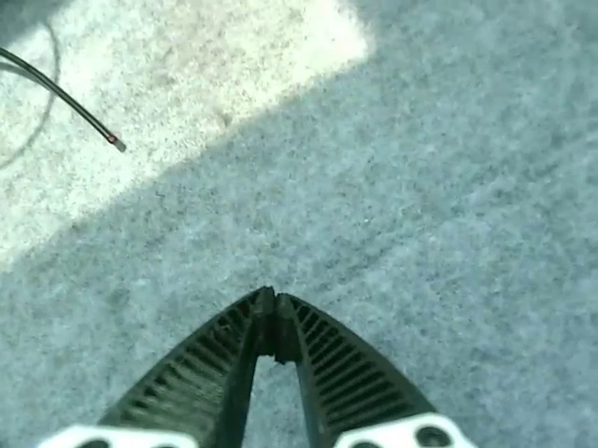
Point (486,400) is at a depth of thirteen centimetres.
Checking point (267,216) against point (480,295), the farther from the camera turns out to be point (267,216).
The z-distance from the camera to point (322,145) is sixteen centimetres.
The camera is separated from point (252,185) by seventeen centimetres.
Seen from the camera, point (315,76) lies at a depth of seventeen centimetres.
